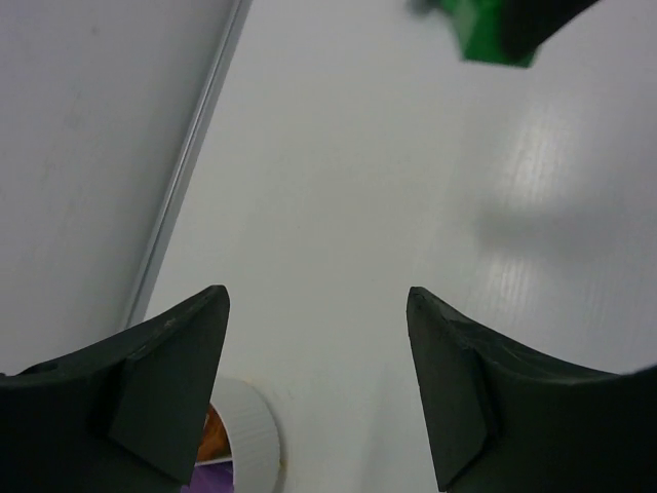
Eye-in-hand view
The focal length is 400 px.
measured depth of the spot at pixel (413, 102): 42.5 cm
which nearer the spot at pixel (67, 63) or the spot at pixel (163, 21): The spot at pixel (67, 63)
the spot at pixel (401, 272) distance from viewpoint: 38.9 cm
